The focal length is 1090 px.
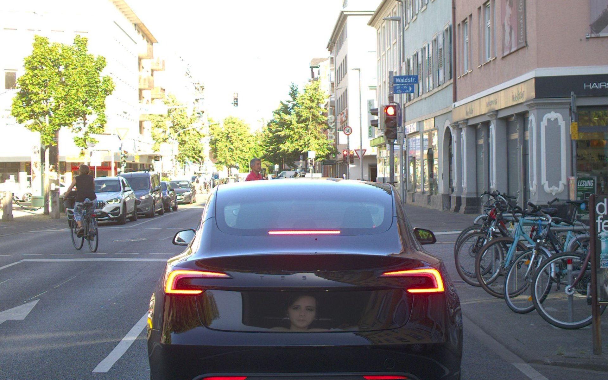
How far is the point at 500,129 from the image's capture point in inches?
1283

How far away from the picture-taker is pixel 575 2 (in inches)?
1062

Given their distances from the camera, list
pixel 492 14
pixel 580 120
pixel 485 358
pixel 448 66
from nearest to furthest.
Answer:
pixel 485 358 < pixel 580 120 < pixel 492 14 < pixel 448 66

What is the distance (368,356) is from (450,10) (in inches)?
1521

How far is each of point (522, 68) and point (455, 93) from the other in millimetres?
11790

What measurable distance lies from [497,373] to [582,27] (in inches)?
800

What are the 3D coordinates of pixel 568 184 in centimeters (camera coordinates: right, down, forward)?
(663, -4, 2704)

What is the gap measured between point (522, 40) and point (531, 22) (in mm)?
1114

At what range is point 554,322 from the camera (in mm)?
10028

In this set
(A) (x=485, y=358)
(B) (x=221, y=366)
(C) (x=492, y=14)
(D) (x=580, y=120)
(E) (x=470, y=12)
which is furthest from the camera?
(E) (x=470, y=12)

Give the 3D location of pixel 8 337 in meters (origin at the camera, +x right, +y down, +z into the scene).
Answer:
(-2.73, 1.40, 10.07)

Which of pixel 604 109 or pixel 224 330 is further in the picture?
pixel 604 109

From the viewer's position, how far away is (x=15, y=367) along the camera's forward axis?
8.58 m

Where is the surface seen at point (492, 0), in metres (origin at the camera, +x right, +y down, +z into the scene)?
(6.01, -5.83, 34.27)

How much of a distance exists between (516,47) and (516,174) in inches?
157

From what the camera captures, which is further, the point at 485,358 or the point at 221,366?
the point at 485,358

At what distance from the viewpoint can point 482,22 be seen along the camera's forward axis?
3590 centimetres

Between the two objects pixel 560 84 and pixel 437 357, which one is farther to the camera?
pixel 560 84

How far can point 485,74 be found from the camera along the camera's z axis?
117 feet

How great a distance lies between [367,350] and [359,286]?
0.33 metres

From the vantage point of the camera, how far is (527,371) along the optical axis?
26.9 feet

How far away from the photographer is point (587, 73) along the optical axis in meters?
26.8

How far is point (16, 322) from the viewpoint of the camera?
11110mm
